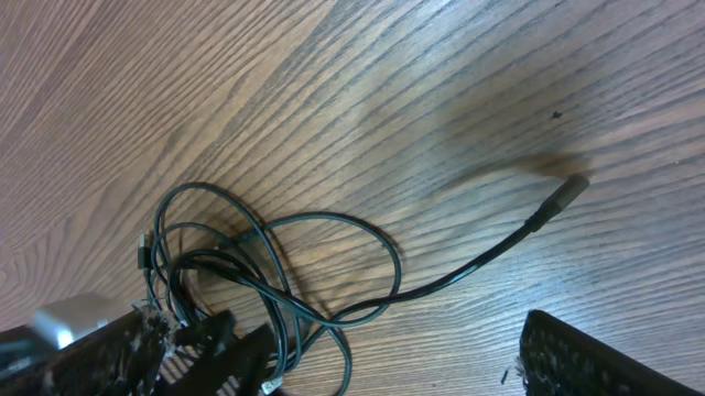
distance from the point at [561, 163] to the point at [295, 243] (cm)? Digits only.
17
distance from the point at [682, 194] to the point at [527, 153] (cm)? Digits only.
7
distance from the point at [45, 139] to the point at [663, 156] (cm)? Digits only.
44
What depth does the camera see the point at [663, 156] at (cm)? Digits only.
16
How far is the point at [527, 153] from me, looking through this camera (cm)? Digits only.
18
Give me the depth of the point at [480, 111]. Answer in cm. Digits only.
18
